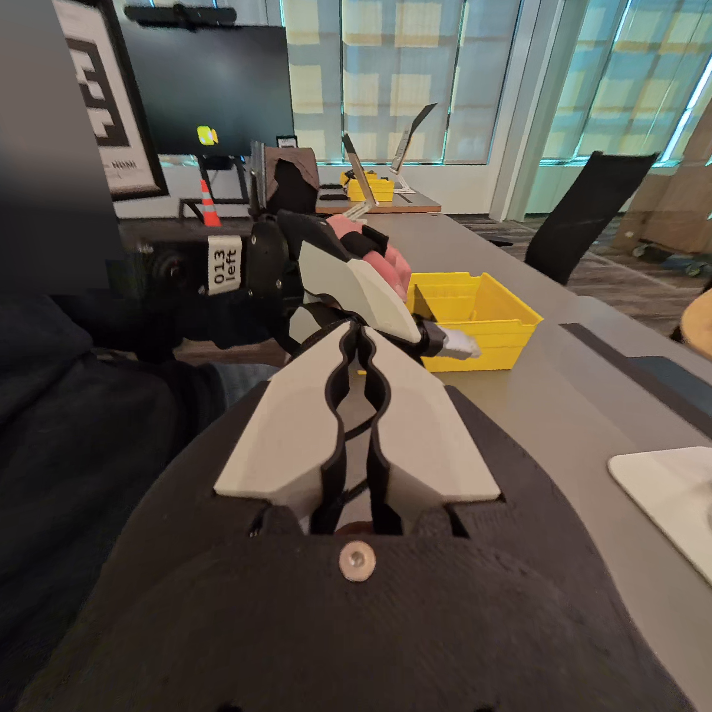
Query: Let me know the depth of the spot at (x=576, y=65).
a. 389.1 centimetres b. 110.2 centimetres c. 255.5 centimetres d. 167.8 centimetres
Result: a
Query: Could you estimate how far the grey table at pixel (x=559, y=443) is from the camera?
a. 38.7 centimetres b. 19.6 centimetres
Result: a
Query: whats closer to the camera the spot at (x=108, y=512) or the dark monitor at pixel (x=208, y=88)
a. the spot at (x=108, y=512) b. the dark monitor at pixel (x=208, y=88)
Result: a
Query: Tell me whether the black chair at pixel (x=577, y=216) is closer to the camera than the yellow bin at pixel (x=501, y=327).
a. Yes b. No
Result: b
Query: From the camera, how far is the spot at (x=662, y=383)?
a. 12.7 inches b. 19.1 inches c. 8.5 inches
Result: b
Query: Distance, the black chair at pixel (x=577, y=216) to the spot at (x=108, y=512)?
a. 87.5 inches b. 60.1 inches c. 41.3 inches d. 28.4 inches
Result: b
